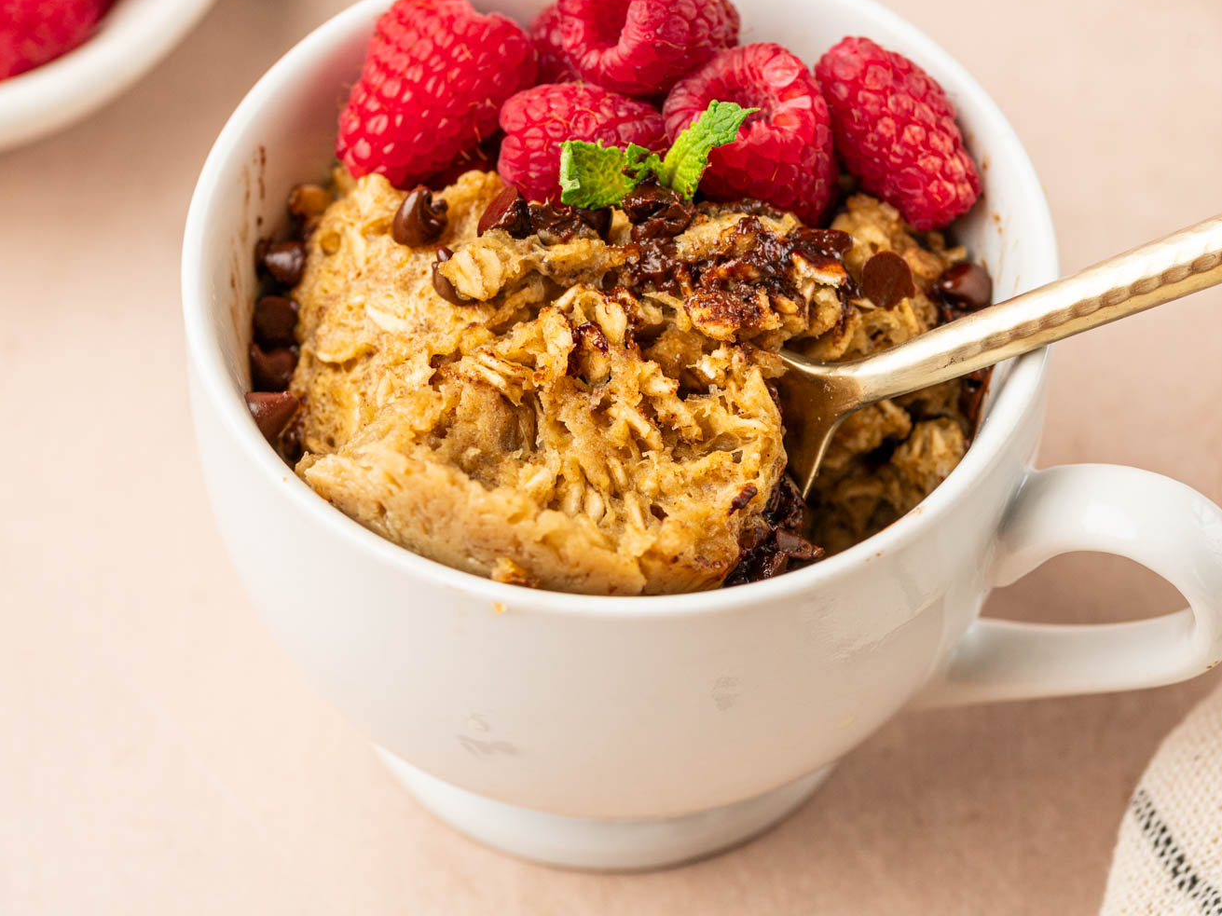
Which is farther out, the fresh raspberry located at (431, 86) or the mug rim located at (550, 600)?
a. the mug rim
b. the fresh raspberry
b
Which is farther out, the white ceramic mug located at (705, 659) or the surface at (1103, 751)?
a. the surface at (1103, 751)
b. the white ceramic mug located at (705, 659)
a
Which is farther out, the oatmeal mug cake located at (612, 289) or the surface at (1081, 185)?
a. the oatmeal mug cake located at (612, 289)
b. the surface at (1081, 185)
b
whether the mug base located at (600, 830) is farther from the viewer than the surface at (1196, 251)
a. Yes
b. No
a
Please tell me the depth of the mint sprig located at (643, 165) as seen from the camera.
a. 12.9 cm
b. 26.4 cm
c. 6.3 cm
b
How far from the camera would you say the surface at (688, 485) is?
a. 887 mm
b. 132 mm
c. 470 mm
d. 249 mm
d
